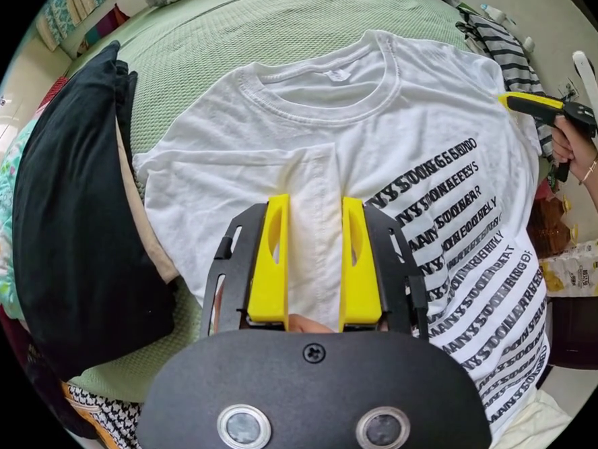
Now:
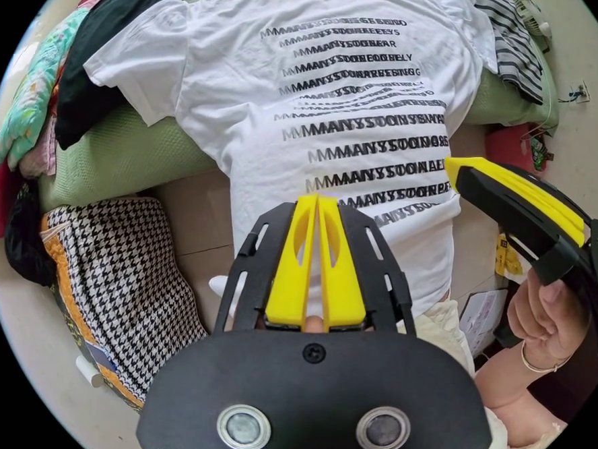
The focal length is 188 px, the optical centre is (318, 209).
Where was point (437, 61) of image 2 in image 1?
[511, 186]
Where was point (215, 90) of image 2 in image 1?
hidden
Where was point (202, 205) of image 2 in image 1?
hidden
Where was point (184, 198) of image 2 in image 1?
hidden
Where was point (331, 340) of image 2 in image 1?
on the gripper
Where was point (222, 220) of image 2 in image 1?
hidden
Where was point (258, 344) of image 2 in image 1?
on the gripper
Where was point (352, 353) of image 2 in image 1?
on the gripper
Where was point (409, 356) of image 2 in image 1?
on the gripper
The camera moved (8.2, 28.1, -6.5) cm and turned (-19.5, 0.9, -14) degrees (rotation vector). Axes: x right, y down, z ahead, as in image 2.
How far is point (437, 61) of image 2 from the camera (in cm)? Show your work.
Same point in image 1: (511, 186)
Lens distortion: too large to triangulate
Depth ~ 27.5 cm
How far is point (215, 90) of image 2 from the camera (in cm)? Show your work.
Same point in image 1: hidden, so can't triangulate
Depth ~ 25.8 cm
